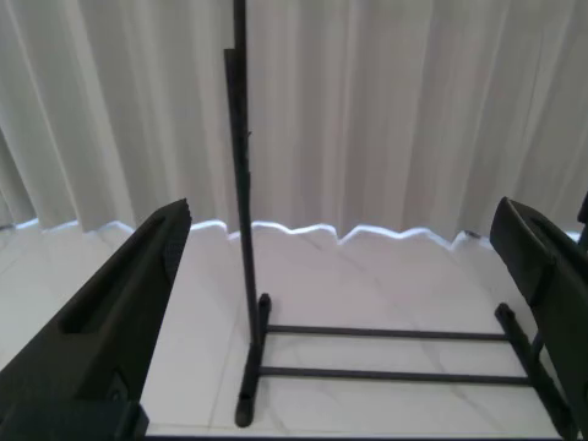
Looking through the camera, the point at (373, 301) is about 1260 mm away.
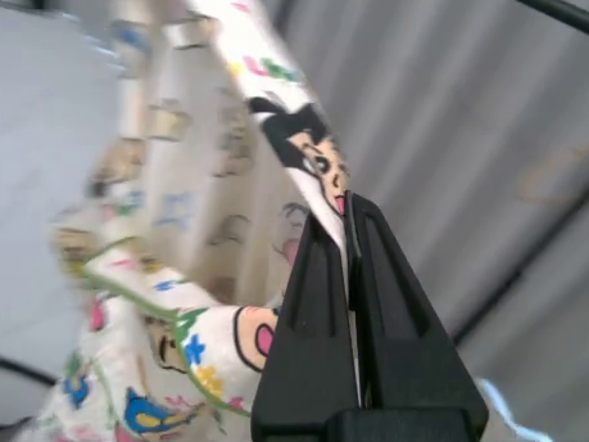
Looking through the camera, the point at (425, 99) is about 1377 mm away.
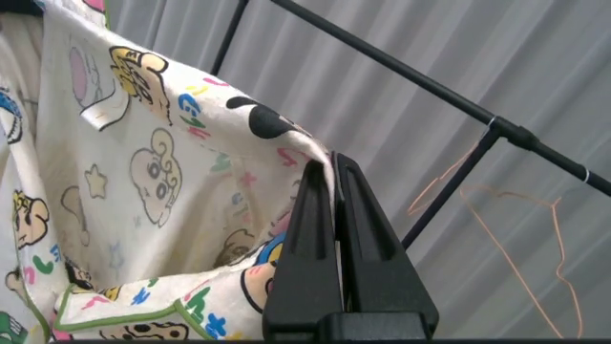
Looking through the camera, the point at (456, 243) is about 1246 mm away.
